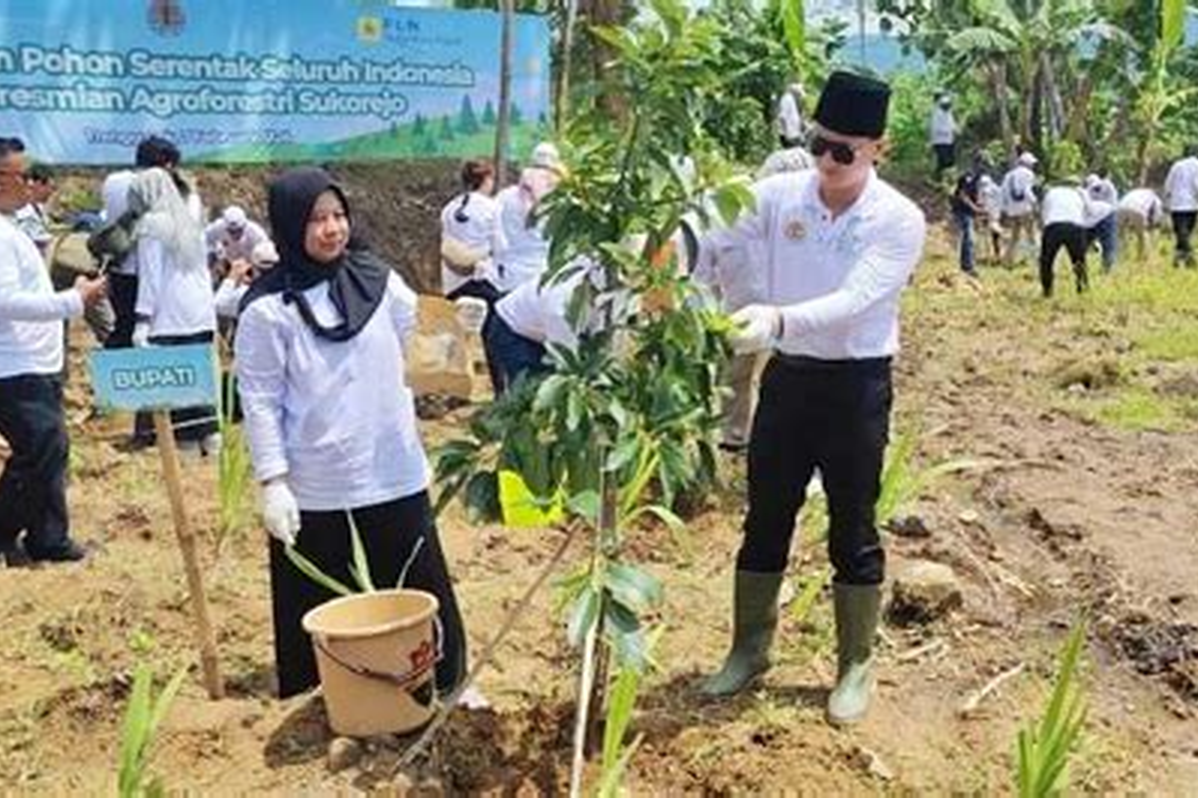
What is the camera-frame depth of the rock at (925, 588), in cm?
460.9
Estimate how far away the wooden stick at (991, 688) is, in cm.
407.8
